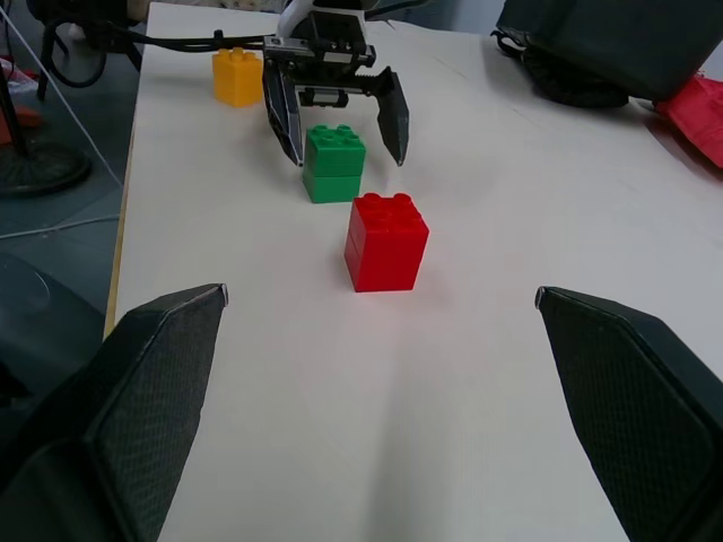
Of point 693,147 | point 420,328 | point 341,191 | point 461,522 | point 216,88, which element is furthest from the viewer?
point 693,147

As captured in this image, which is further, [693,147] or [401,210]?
[693,147]

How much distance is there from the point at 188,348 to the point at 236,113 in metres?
0.337

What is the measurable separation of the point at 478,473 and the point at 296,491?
64 millimetres

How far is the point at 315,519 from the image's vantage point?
5.42 inches

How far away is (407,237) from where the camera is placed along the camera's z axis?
0.208 m

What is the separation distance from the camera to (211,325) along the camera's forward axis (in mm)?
93

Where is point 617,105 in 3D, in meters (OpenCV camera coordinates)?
(0.331, -0.209, 0.561)

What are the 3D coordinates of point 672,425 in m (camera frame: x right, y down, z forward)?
(0.043, 0.021, 0.060)

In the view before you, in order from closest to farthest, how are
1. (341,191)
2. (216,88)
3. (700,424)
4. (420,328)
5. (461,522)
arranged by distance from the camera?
(700,424)
(461,522)
(420,328)
(341,191)
(216,88)

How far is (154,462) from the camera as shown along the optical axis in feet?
0.213

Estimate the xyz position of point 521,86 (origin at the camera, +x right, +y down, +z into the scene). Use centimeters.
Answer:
(22.2, -24.7, 59.6)

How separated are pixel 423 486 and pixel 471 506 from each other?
0.67 inches

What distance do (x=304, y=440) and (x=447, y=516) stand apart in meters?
0.054

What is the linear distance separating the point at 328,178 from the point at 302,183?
0.107 ft

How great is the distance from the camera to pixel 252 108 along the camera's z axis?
1.264 feet

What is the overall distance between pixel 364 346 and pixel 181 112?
0.272 m

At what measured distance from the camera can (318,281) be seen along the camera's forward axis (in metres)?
0.228

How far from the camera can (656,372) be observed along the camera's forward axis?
0.208ft

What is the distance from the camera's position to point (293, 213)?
273 mm

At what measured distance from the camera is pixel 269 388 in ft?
0.567

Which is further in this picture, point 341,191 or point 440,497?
point 341,191

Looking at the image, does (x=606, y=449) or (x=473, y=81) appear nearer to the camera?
(x=606, y=449)
